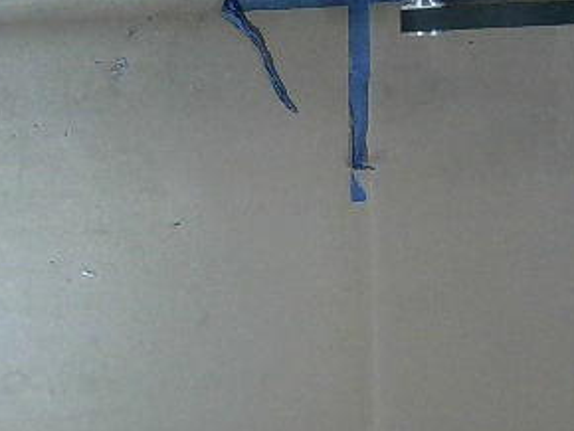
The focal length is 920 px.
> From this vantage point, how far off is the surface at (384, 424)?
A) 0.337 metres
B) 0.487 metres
B
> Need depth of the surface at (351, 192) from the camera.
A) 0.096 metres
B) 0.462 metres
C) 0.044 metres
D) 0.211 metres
B
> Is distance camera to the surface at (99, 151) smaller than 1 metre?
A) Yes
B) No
A
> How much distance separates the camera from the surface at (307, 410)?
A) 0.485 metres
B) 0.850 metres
A
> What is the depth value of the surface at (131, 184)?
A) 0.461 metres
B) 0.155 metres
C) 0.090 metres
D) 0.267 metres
A
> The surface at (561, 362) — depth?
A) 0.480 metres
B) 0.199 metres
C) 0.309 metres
A
